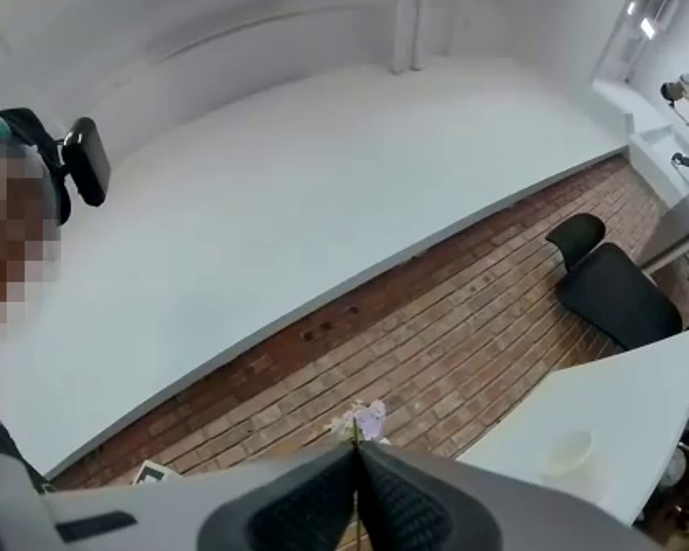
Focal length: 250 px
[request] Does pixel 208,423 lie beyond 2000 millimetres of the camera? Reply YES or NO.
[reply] NO
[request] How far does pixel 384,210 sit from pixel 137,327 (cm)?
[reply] roughly 107.8 centimetres
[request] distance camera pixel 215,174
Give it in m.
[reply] About 1.200 metres from the camera.
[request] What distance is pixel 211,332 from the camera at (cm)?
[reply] Depth: 78.1 centimetres.
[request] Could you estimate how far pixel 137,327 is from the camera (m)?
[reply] The depth is 0.810 metres.
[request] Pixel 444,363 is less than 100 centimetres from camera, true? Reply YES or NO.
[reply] YES
